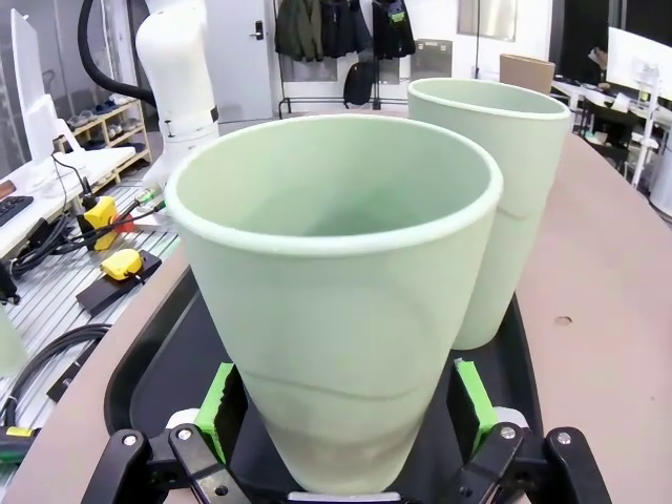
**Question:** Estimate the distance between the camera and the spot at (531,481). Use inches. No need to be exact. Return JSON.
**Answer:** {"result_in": 3}

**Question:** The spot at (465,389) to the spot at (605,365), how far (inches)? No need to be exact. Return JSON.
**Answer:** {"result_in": 7}

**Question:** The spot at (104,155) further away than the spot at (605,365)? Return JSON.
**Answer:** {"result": true}

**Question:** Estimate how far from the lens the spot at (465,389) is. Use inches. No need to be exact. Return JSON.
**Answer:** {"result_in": 4}

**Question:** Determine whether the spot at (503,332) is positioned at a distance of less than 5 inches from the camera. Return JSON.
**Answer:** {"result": false}

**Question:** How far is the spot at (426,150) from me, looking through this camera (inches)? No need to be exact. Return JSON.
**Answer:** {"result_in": 5}

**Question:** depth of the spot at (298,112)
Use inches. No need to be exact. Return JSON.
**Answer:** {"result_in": 153}

